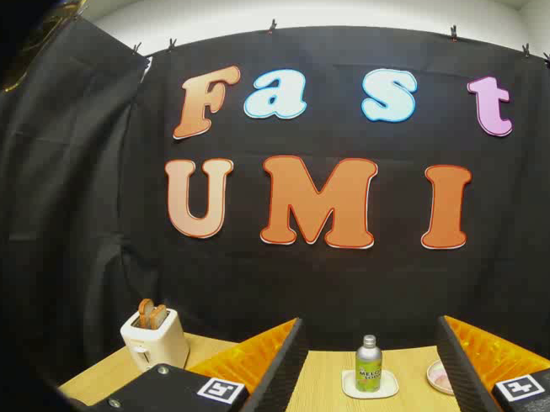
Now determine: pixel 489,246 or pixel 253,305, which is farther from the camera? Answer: pixel 253,305
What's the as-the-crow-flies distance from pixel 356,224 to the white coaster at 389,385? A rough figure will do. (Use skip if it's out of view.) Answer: 53 centimeters
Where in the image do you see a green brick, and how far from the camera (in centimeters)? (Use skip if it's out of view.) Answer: skip
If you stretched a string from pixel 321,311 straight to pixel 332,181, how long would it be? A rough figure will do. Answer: 48 centimeters
